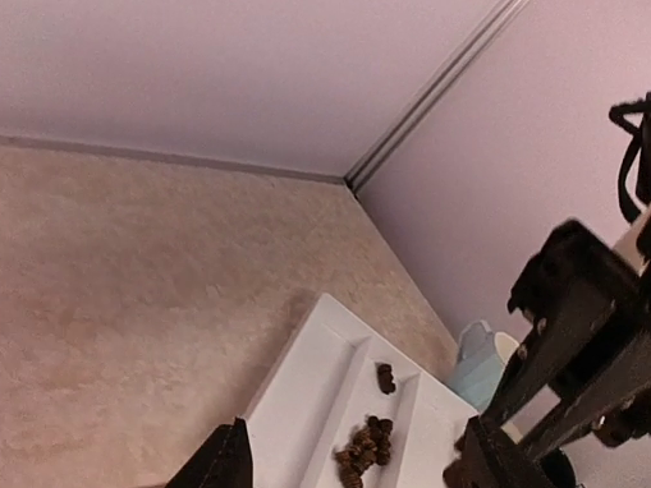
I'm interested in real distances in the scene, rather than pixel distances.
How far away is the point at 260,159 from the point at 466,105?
0.385 metres

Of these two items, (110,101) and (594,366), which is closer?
(594,366)

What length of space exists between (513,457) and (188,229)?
487 millimetres

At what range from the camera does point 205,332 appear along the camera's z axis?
43.2 centimetres

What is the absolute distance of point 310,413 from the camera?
0.439 metres

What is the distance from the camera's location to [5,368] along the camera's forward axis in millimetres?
278

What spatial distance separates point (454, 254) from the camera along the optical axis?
0.793 meters

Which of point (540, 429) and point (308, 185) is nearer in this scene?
point (540, 429)

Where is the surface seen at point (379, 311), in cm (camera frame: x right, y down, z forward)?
(7.7, 9.7, 64.3)

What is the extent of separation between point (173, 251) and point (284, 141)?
0.319 m

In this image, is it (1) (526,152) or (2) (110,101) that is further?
(1) (526,152)

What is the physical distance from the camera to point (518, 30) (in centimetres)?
69.5

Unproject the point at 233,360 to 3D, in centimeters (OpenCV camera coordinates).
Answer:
(-9.0, 11.5, 42.8)

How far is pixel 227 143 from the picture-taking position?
25.53 inches

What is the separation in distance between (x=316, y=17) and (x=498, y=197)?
427 mm

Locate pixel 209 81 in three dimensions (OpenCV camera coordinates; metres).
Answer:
(-0.149, -0.204, 0.535)

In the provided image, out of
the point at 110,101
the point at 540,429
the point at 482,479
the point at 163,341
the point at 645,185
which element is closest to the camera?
the point at 482,479

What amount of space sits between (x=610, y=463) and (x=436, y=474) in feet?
1.277

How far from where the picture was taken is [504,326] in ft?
2.382

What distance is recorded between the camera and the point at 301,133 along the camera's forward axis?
0.727m

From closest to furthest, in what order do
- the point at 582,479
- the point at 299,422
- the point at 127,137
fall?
the point at 299,422 → the point at 127,137 → the point at 582,479

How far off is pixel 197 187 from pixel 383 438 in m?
0.383

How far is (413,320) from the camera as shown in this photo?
68.3 centimetres
